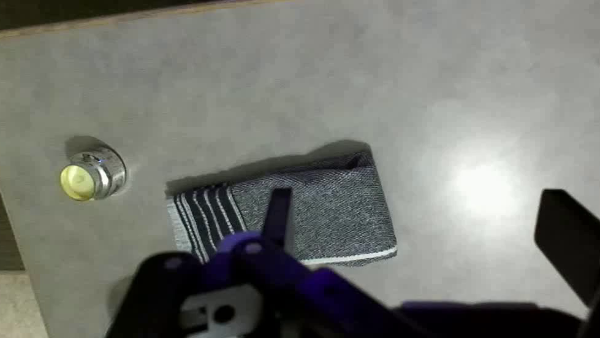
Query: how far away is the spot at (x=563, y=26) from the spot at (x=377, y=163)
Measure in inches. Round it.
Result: 11 inches
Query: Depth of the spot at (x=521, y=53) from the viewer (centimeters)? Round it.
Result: 54 centimeters
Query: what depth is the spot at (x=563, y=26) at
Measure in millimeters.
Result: 519 millimeters
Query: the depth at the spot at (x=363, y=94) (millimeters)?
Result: 602 millimeters
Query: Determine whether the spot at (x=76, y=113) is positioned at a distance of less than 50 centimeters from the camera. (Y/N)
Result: N
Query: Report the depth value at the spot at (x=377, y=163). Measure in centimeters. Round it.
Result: 63 centimeters
